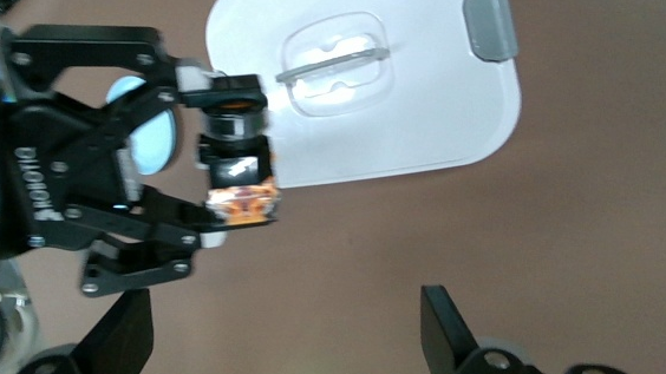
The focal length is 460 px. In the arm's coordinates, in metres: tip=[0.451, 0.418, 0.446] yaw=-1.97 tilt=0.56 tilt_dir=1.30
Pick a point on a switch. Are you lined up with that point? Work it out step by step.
Switch: at (234, 133)
Going straight down, the gripper lands at: (477, 141)
Error right in the picture: about -0.083 m
Error up in the picture: about 0.040 m
Picture right, in the arm's axes = (cos(yaw), sin(yaw)) = (cos(-1.97), sin(-1.97)) = (-0.389, -0.921)
Picture up, in the arm's axes = (-sin(yaw), cos(yaw)) = (0.921, -0.389)
Move = error right * picture right + error up * picture up = -0.083 * (-0.389, -0.921) + 0.040 * (0.921, -0.389) = (0.069, 0.061) m
New position = tip + move = (0.451, 0.418) + (0.069, 0.061) = (0.520, 0.479) m
Distance to move = sqrt(0.069^2 + 0.061^2) = 0.092 m
Lined up (within 0.02 m)? 0.092 >= 0.02, so no
